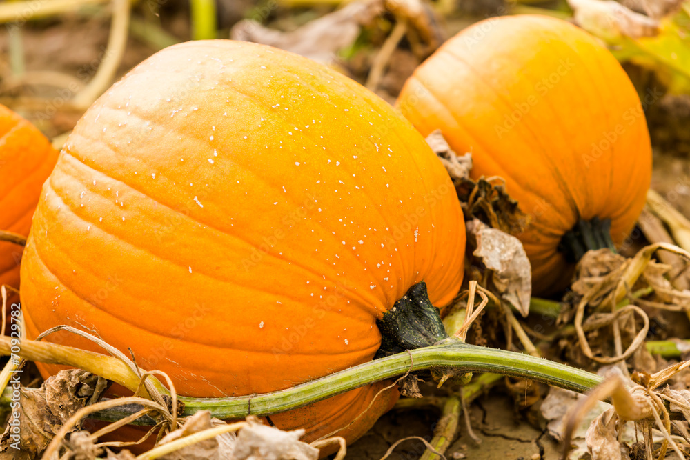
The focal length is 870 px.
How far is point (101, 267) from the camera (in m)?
0.515
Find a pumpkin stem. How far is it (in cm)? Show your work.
Pixel: (410, 323)
Edges: (375, 358), (430, 302)
Size in pixels = sqrt((430 - 375)**2 + (358 - 302)**2) = 78 px
Physical size ~ 5.0 cm
Distance from the camera = focal length * physical size / size in pixels = 870 * 5.0 / 78 = 55.8 cm
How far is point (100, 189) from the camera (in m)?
0.526
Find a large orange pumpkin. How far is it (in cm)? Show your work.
Pixel: (242, 226)
Edges: (35, 216), (463, 240)
Size in pixels = sqrt((463 - 35)**2 + (240 - 216)**2) = 429 px
Physical size ~ 25.8 cm
Distance from the camera = focal length * physical size / size in pixels = 870 * 25.8 / 429 = 52.3 cm
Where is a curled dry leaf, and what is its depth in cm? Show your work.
Pixel: (479, 190)
Edges: (428, 136), (519, 233)
Size in pixels = sqrt((519 - 428)**2 + (233 - 136)**2) = 133 px
Physical size ~ 9.8 cm
Distance from the camera = focal length * physical size / size in pixels = 870 * 9.8 / 133 = 64.1 cm
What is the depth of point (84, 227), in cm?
52.3
